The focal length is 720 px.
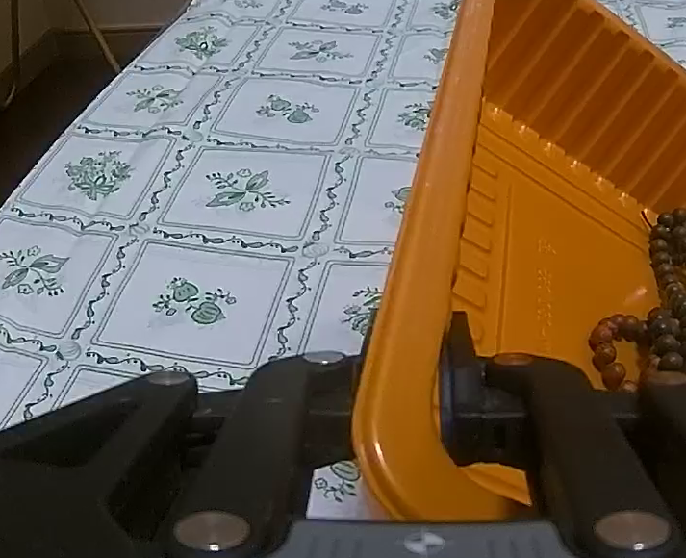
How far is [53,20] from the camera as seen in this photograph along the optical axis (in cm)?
167.6

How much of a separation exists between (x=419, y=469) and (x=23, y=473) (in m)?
0.055

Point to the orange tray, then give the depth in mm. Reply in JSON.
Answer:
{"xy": [568, 81], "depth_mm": 313}

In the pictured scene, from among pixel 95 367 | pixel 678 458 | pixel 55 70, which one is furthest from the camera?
pixel 55 70

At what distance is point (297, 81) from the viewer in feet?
1.631

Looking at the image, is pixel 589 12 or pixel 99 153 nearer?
pixel 589 12

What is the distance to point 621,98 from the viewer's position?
31.6 centimetres

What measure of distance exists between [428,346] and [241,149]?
34.2 centimetres

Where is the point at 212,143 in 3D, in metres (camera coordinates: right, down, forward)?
(-0.084, -0.084, 0.448)

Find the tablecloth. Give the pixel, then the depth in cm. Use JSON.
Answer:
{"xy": [212, 196], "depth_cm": 40.9}

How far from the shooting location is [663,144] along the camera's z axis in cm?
32.6

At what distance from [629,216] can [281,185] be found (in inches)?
7.70

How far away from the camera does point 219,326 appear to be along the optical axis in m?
0.339

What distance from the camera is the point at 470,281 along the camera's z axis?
0.785 feet

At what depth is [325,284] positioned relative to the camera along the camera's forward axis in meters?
0.354

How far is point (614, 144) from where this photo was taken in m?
0.328

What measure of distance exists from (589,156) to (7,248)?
1.055 feet

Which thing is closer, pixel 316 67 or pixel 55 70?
pixel 316 67

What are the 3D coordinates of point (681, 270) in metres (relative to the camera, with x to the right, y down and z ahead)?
(0.156, 0.000, 0.308)
